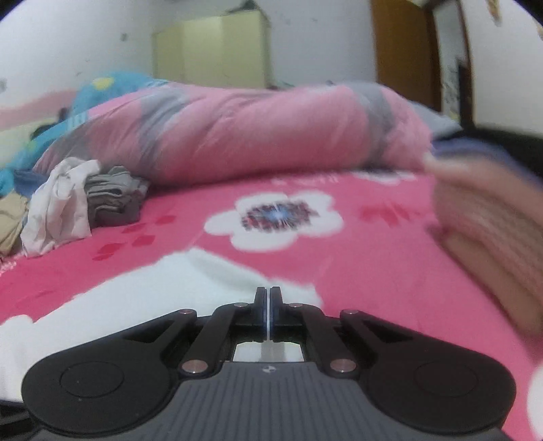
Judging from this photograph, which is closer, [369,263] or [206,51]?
[369,263]

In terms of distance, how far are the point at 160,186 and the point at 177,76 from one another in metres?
1.80

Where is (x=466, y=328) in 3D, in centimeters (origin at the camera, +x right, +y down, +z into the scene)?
(19.2, 9.4, 17.9)

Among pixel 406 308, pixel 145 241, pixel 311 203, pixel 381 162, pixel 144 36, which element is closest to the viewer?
pixel 406 308

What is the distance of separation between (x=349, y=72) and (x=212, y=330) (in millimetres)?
2524

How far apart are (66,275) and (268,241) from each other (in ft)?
1.08

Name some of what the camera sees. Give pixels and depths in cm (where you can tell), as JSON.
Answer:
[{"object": "pink ribbed garment", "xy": [492, 231]}, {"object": "rolled pink duvet", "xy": [238, 136], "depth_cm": 56.6}]

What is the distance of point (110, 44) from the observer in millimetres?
1237

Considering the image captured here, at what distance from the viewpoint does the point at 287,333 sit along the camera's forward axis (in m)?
0.09

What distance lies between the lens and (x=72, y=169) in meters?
0.44

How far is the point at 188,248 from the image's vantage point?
0.36 meters

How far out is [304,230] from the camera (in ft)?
1.30

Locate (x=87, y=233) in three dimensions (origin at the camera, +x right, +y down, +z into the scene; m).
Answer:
(-0.381, 0.001, 0.428)

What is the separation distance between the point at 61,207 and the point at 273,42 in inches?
95.65

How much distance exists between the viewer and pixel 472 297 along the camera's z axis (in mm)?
217

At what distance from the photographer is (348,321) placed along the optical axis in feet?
0.26

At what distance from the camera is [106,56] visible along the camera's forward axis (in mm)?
1251

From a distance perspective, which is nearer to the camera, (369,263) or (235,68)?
(369,263)
